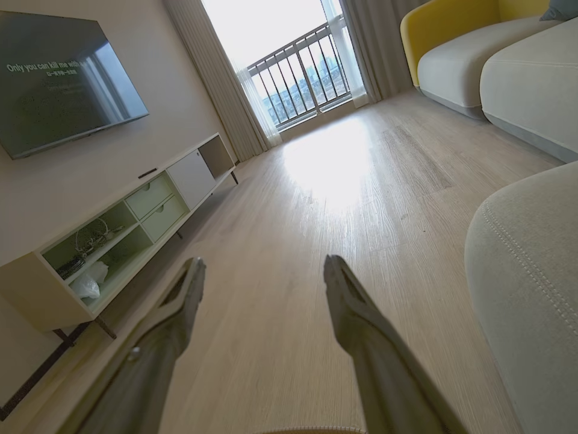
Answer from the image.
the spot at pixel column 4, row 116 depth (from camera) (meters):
1.25
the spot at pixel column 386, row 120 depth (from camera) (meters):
2.41
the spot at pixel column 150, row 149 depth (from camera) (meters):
2.24
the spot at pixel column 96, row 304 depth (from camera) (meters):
1.18
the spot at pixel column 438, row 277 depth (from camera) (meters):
0.84
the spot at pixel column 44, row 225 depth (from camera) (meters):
1.38
